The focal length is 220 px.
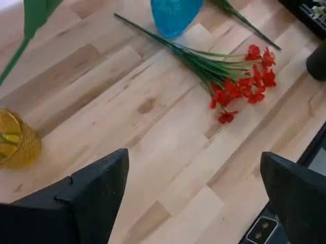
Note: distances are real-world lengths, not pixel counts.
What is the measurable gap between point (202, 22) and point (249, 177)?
1.018 ft

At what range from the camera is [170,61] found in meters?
0.400

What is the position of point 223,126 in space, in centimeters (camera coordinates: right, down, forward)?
(10.6, 0.8, 37.5)

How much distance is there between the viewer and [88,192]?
0.068 meters

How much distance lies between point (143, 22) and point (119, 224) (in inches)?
13.74

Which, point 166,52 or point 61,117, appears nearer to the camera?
point 61,117

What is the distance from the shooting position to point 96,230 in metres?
0.075

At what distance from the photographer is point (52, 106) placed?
1.140 ft

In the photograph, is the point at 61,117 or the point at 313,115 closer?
the point at 61,117

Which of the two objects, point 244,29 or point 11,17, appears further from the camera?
point 244,29

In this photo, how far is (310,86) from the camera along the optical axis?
0.429 meters

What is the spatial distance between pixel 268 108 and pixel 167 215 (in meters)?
0.262

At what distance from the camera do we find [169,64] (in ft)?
1.304

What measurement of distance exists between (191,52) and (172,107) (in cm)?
11.4

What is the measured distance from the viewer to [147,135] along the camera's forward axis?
35.3 cm

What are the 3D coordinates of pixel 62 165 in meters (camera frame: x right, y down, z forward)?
(-0.143, 0.063, 0.324)

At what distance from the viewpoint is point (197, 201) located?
33.3cm
